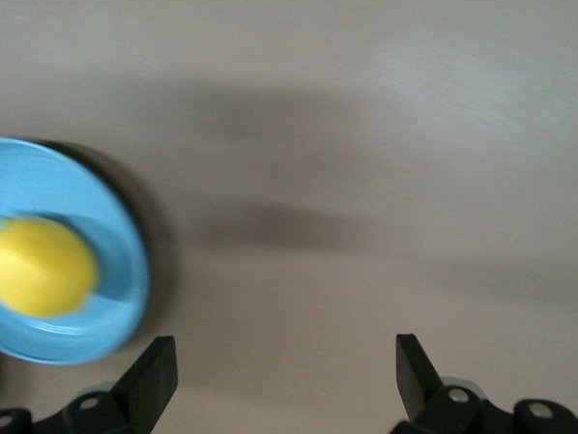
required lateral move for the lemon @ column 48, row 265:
left
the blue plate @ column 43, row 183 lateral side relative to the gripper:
left
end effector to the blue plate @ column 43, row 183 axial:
159 millimetres
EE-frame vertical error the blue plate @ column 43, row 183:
59 millimetres up
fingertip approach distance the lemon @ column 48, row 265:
119 millimetres
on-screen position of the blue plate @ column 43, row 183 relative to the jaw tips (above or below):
above
